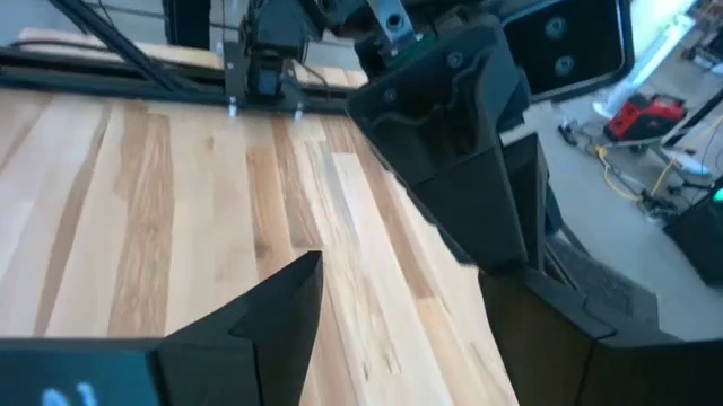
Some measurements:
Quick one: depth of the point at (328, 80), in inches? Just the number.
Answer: 29.6
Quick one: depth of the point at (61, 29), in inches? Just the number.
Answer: 23.7
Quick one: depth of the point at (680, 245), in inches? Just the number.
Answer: 101.9
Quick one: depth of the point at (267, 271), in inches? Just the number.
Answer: 16.3
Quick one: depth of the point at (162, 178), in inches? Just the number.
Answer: 18.3
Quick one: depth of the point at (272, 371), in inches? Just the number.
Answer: 2.7
